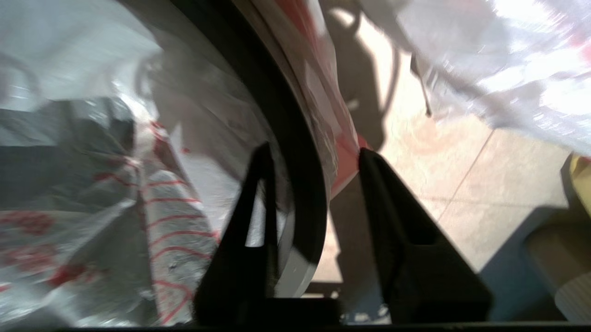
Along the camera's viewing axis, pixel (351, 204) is 50.6 centimetres out.
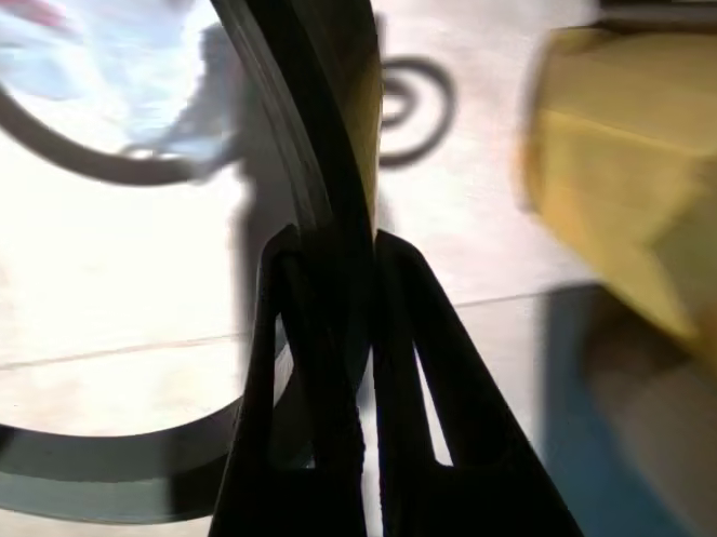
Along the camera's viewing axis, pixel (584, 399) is 72.5 centimetres out.
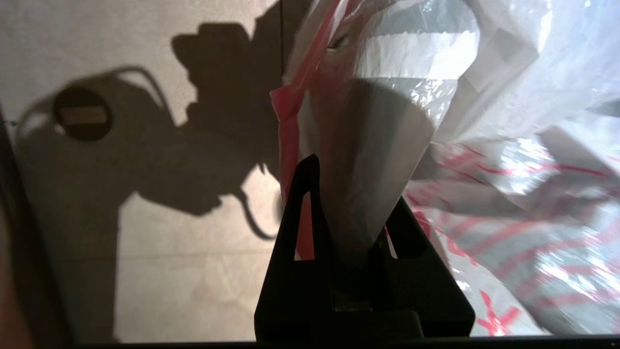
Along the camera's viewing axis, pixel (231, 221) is 41.6 centimetres out.
